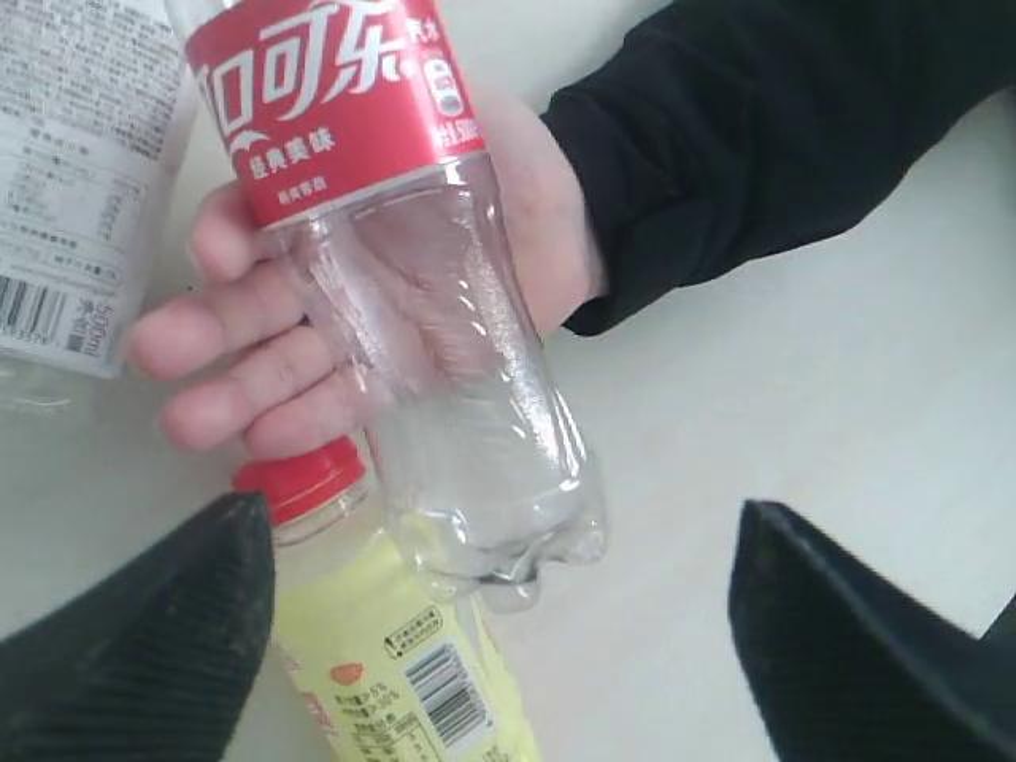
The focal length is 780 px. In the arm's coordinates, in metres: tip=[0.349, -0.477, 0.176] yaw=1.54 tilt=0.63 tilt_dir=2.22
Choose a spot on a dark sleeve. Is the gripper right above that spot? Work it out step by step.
Dark sleeve: pixel (746, 127)
Spot straight below the gripper: (281, 456)
Error right in the picture ≈ 0.162 m
Error up in the picture ≈ 0.117 m
Picture right, in the arm's axes = (cos(yaw), sin(yaw)) = (cos(1.54), sin(1.54)) = (0.031, 1.000)
Picture up, in the arm's axes = (-sin(yaw), cos(yaw)) = (-1.000, 0.031)
Move = error right × picture right + error up × picture up = 0.162 × (0.031, 1.000) + 0.117 × (-1.000, 0.031) = (-0.112, 0.166) m
Goal = tip + move = (0.349, -0.477) + (-0.112, 0.166) = (0.237, -0.311) m
Length of the move = √((-0.112)² + 0.166²) = 0.200 m
Lined up (within 0.02 m)? 0.200 ≥ 0.02, so no
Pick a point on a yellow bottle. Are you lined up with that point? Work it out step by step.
Yellow bottle: pixel (400, 673)
Spot straight below the gripper: (281, 456)
Error right in the picture ≈ 0.034 m
Error up in the picture ≈ -0.069 m
Picture right, in the arm's axes = (cos(yaw), sin(yaw)) = (cos(1.54), sin(1.54)) = (0.031, 1.000)
Picture up, in the arm's axes = (-sin(yaw), cos(yaw)) = (-1.000, 0.031)
Move = error right × picture right + error up × picture up = 0.034 × (0.031, 1.000) + (-0.069) × (-1.000, 0.031) = (0.070, 0.032) m
Goal = tip + move = (0.349, -0.477) + (0.070, 0.032) = (0.419, -0.445) m
Length of the move = √(0.070² + 0.032²) = 0.077 m
Lined up (within 0.02 m)? 0.077 ≥ 0.02, so no
